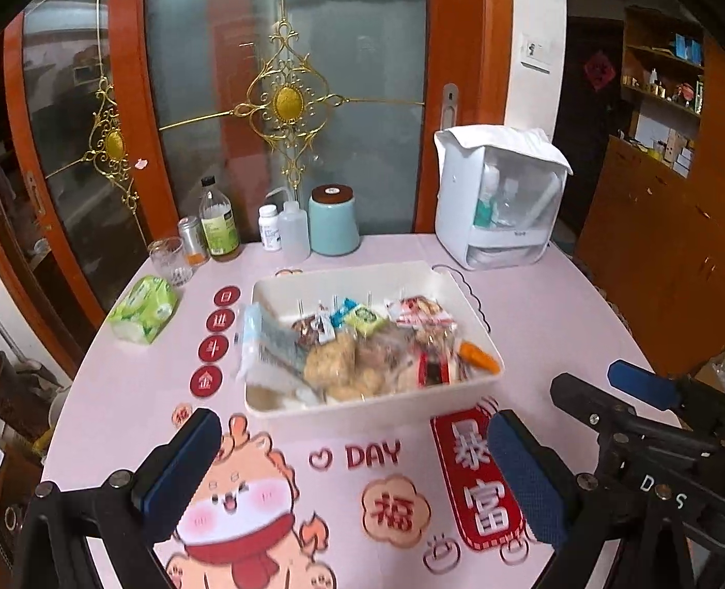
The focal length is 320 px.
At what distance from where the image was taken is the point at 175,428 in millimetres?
365

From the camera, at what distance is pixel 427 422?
0.394 metres

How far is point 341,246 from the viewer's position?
26.64 inches

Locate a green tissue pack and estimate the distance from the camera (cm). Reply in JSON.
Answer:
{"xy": [143, 309], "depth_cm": 49.7}

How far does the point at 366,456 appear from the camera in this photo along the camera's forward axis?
357mm

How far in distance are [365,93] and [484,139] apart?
0.275 metres

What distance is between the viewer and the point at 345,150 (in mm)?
667

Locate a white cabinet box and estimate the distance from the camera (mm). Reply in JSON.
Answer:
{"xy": [497, 203], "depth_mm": 593}

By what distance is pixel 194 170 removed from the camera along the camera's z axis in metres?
0.628

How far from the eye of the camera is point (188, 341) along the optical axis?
494mm

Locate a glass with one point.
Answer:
[169,260]

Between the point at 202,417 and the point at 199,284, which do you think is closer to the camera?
the point at 202,417

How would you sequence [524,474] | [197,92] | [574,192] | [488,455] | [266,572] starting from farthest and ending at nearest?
[574,192] → [197,92] → [488,455] → [266,572] → [524,474]

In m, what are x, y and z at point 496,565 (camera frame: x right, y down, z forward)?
(0.158, 0.301, 0.238)

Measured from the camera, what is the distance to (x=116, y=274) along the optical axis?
785mm

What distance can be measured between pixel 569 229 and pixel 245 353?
123.05 inches

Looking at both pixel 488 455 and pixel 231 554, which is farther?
pixel 488 455

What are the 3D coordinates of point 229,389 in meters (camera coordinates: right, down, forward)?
(-0.196, 0.138, 0.424)

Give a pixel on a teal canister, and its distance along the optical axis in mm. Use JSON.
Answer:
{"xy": [333, 222], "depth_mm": 639}

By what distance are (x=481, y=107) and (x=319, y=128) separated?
14.22 inches

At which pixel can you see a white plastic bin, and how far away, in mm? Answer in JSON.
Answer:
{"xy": [477, 332], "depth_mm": 422}

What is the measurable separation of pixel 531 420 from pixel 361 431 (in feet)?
0.817
